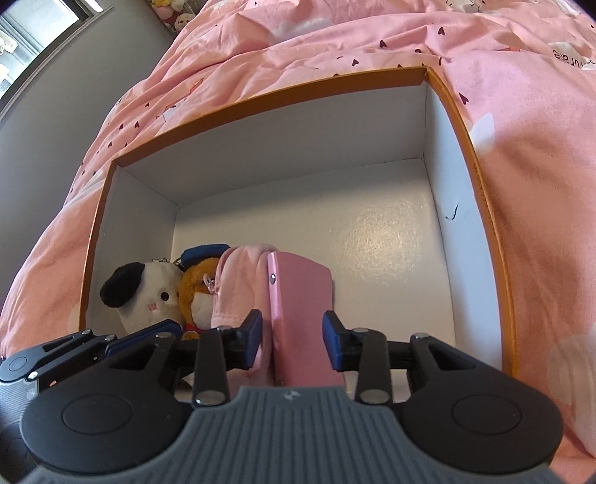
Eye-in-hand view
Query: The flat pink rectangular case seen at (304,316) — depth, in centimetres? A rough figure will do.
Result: 15
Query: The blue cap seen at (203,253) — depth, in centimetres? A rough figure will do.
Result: 21
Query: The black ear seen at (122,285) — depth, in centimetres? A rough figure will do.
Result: 18
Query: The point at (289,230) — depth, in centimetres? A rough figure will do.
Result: 26
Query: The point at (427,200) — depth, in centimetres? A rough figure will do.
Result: 22
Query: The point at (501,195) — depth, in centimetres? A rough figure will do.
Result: 16
